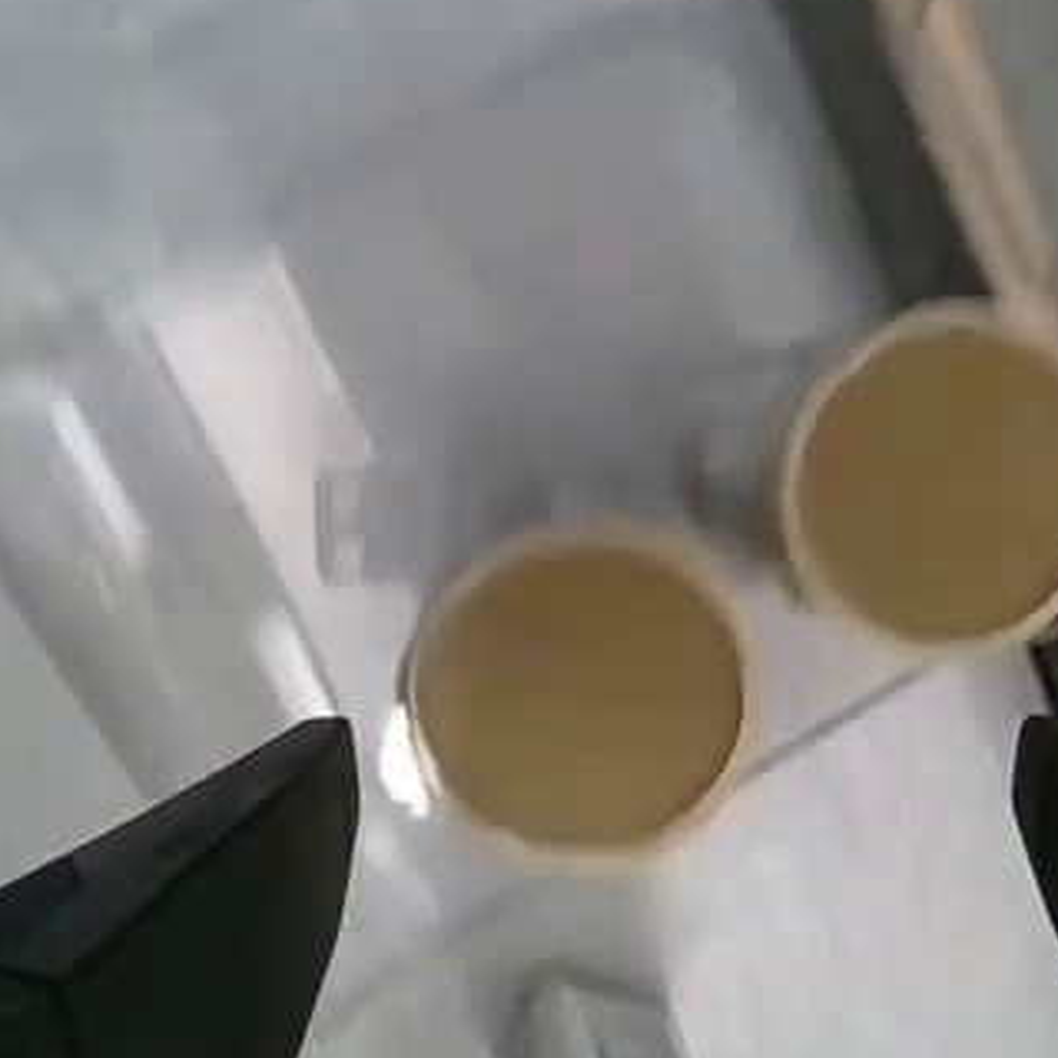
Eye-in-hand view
<question>Do you know how wide the tan lid at column 582, row 661 is, in centimetres?</question>
<answer>5.4</answer>
<question>Let me know the depth of the tan lid at column 582, row 661. Measure in centimetres.</question>
<answer>17.5</answer>
